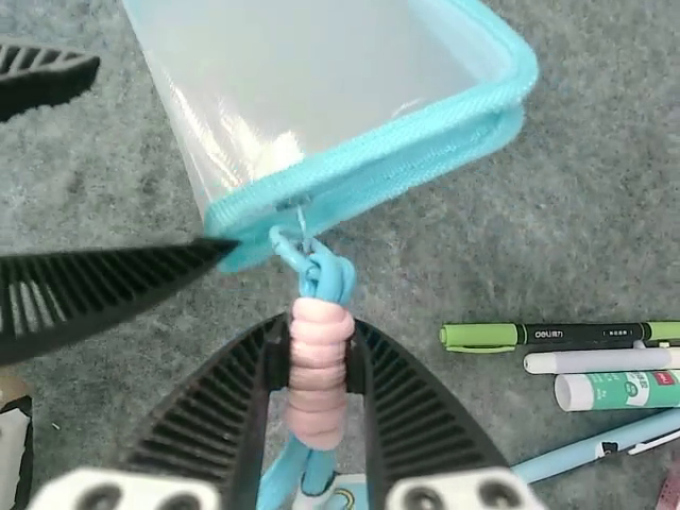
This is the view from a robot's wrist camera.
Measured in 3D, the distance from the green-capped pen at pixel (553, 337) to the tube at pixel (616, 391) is 43 mm.
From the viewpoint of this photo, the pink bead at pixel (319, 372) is 126 mm away.
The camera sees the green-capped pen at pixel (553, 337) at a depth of 265 mm.
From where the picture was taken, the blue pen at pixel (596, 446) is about 266 mm away.
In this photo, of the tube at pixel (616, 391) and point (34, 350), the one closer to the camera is point (34, 350).
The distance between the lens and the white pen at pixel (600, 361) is 267 mm.
